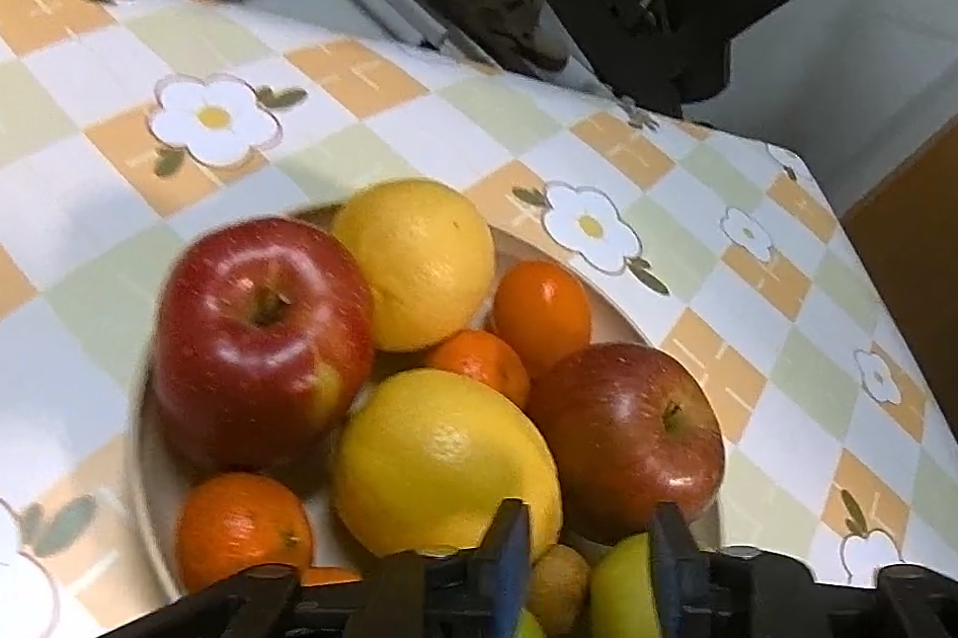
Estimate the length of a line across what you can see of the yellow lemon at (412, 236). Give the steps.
Real size ≈ 5.0 cm
Edge pixels: (391, 181), (450, 333)
Size in pixels = √((450 - 391)² + (333 - 181)²) = 163 px
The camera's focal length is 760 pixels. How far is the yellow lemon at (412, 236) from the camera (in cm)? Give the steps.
Depth = focal length × real size / size in pixels = 760 × 5.0 / 163 = 23.3 cm
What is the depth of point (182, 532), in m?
0.16
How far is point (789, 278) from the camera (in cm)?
43.6
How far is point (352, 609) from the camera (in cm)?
8.9
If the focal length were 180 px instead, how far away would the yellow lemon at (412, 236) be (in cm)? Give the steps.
Depth = focal length × real size / size in pixels = 180 × 5.0 / 163 = 5.5 cm
